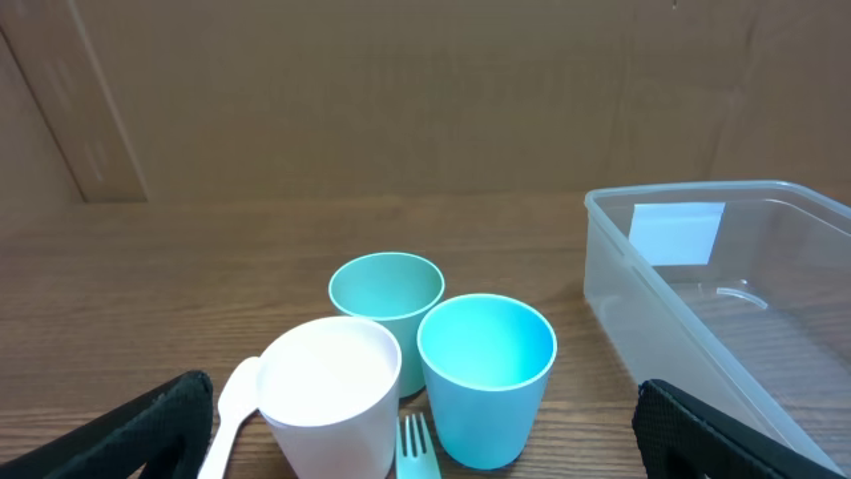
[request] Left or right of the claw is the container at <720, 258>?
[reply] right
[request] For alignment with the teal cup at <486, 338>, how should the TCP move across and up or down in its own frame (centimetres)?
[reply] right by 3.8, down by 10.8
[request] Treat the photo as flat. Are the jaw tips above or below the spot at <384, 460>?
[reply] above
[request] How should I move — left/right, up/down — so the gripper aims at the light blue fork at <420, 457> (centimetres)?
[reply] left by 0.3, down by 16.1
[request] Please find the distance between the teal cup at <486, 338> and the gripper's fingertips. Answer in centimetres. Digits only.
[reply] 19.1
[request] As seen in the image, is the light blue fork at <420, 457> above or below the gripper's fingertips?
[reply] below
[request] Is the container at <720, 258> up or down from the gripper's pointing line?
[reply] down
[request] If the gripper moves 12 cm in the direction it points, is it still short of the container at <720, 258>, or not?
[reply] yes
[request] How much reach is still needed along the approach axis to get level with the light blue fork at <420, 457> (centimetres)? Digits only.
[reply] 10.7
